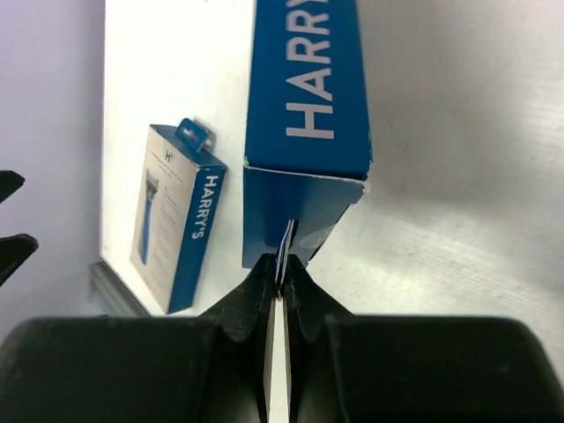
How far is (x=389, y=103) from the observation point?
219 millimetres

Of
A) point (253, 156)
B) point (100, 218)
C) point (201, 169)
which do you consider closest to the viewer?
point (253, 156)

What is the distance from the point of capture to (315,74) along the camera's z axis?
0.096 m

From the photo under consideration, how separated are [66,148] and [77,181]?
63mm

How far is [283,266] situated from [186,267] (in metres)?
0.282

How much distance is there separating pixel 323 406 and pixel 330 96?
76 millimetres

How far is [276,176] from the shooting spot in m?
0.089

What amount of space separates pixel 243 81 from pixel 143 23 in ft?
0.762

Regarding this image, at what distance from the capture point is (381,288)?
0.774ft

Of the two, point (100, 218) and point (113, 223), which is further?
point (100, 218)

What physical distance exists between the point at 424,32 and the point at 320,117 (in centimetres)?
15.3

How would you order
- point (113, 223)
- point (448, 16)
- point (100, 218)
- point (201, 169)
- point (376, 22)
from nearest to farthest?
point (448, 16) < point (376, 22) < point (201, 169) < point (113, 223) < point (100, 218)

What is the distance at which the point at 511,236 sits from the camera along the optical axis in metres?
0.178

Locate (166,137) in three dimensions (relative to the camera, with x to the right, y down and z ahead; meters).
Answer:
(-0.121, -0.078, 0.368)

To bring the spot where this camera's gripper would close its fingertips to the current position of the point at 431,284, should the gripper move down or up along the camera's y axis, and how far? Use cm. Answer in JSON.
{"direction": "down", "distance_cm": 2.6}

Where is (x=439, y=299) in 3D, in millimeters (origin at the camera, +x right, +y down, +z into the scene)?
(96, 54, 208)

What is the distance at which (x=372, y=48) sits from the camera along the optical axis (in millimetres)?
224

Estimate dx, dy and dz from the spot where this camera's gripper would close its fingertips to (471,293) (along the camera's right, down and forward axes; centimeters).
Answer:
(11.1, 2.9, 4.6)

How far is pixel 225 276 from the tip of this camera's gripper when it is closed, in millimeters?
230

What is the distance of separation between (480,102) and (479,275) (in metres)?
0.094

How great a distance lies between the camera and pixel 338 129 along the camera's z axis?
90mm

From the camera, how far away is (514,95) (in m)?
0.172

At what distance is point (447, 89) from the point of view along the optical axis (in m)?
0.194

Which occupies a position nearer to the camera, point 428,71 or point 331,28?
point 331,28

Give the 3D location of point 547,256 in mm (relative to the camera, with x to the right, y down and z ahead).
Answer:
(131, 23, 168)

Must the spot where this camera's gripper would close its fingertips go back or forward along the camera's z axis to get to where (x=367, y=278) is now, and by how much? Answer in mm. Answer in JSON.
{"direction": "forward", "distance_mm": 94}

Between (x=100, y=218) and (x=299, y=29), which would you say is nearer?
(x=299, y=29)
